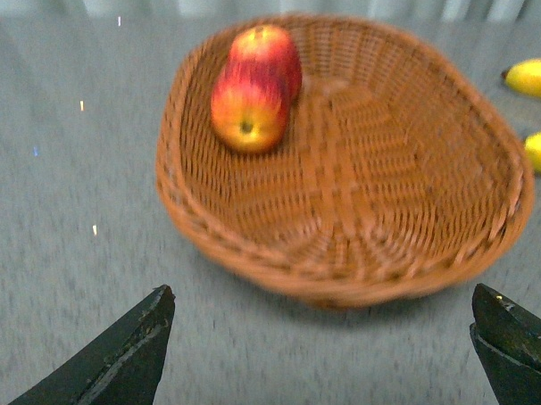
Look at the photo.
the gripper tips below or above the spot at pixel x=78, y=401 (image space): above
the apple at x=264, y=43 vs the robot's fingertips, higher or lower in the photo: higher
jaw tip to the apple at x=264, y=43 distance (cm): 27.3
